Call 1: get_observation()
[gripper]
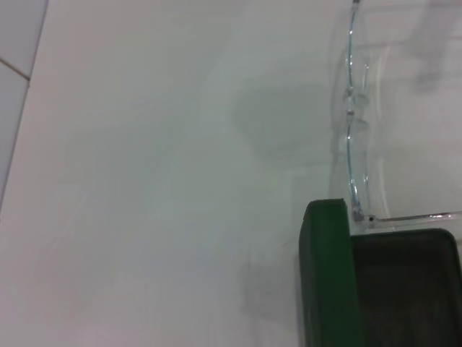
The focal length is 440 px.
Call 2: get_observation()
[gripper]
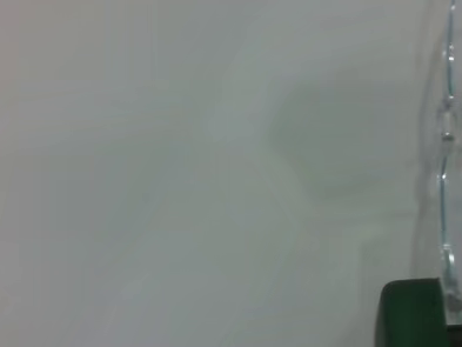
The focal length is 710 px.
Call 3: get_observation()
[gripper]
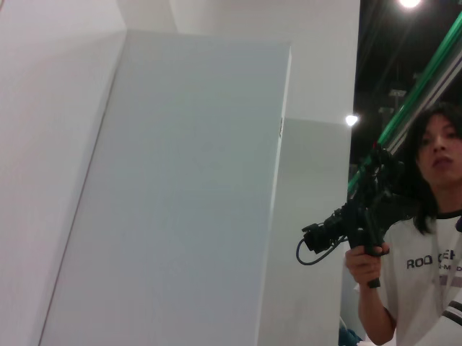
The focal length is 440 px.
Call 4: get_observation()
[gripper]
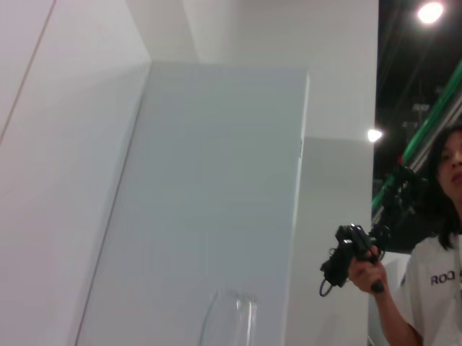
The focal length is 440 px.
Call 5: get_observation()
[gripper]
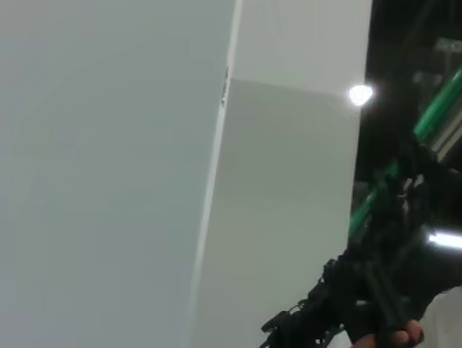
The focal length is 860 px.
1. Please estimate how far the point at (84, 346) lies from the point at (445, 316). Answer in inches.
23.7 inches
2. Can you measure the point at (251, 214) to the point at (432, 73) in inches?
139.9 inches
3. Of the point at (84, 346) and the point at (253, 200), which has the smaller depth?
The point at (84, 346)
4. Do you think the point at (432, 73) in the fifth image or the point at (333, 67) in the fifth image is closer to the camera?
The point at (333, 67) in the fifth image
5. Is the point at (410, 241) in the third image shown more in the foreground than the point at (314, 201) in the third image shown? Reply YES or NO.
YES
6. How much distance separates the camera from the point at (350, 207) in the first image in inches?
10.6 inches
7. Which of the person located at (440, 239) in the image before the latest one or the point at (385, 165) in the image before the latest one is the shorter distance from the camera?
The person located at (440, 239) in the image before the latest one
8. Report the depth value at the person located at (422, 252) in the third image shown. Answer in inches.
43.2 inches
